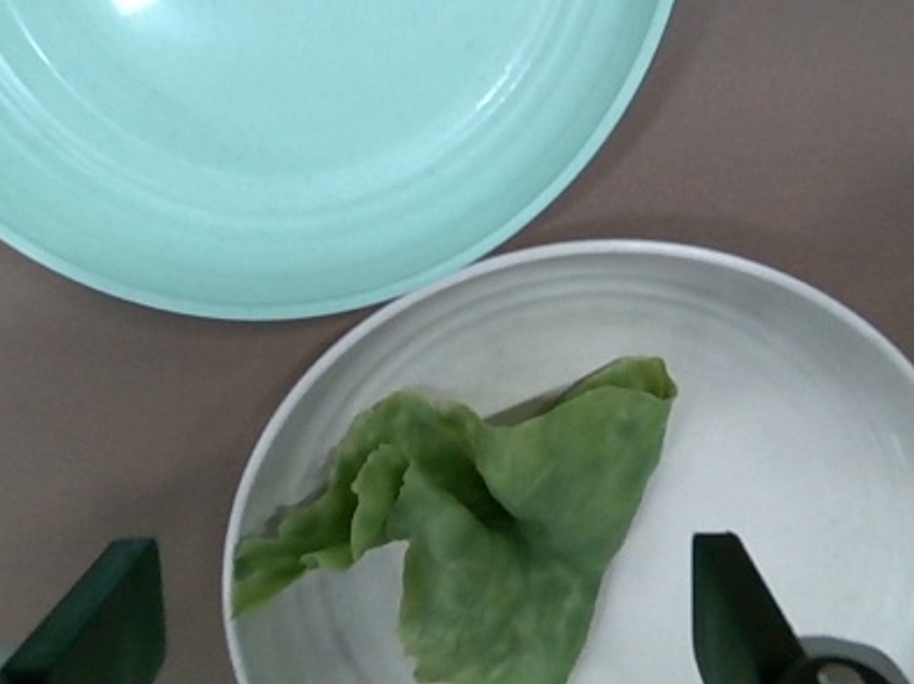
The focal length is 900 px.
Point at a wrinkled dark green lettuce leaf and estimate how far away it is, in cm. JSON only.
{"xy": [484, 554], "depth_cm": 22.6}
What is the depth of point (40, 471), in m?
0.251
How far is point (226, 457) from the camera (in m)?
0.249
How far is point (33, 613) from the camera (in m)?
0.260
